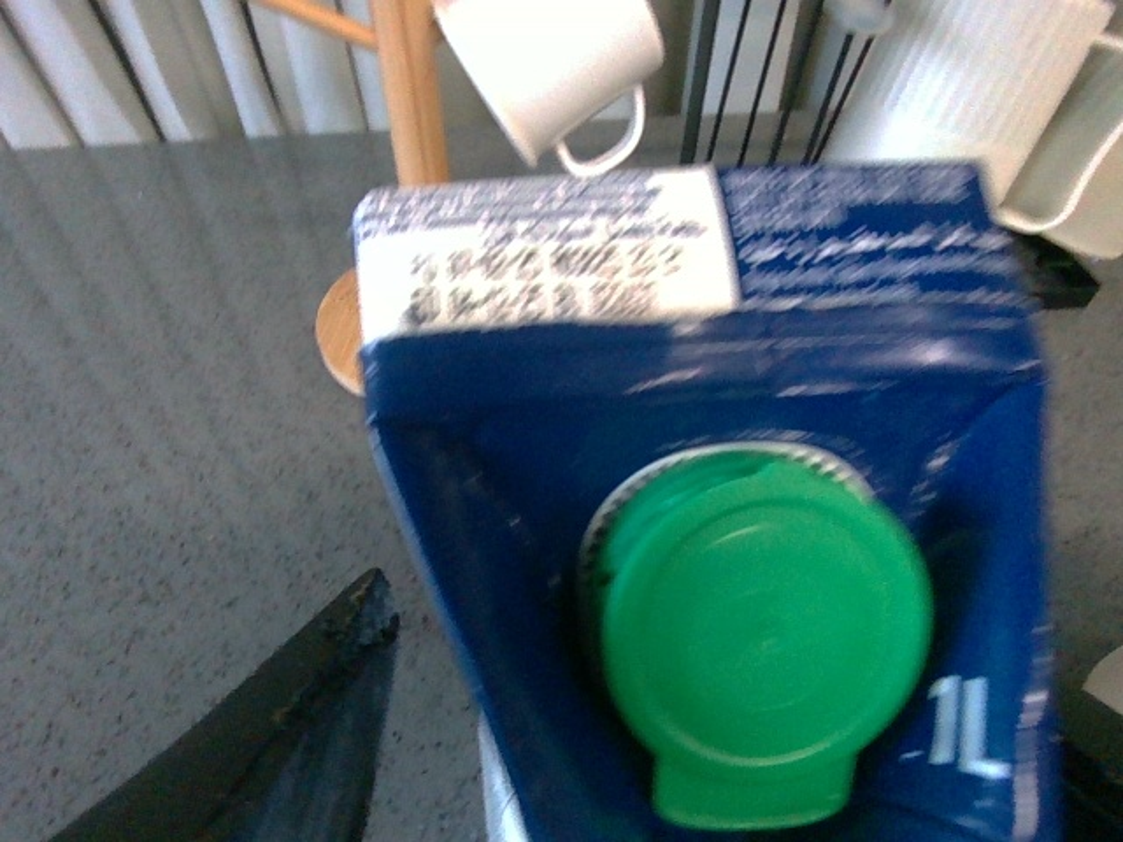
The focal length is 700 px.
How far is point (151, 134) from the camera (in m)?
0.502
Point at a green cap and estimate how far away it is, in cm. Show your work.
Position in the image: (758, 604)
Opposite edges: (600, 664), (930, 607)
Apparent span = √((930 − 600)² + (664 − 607)²) = 335 px
Physical span ≈ 2.7 cm
Distance from the camera = focal length × physical span ÷ apparent span = 700 × 2.7 ÷ 335 = 5.6 cm
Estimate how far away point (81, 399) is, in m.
0.326
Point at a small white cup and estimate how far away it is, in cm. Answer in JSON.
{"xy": [548, 62], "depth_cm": 24.7}
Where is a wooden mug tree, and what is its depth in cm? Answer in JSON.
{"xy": [404, 35], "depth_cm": 24.7}
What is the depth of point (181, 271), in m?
0.399
